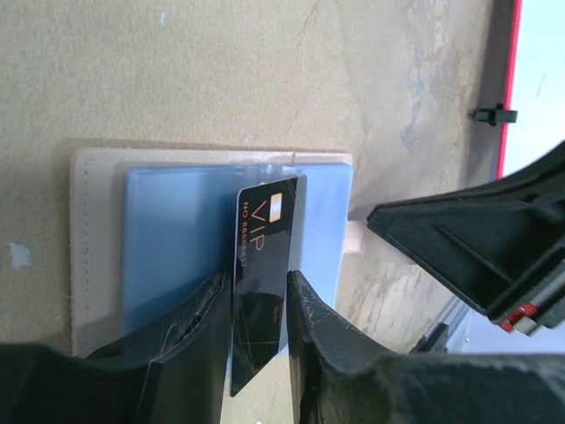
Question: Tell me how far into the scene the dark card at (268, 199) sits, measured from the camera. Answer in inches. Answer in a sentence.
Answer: From the viewpoint of this photo, the dark card is 5.8 inches away.

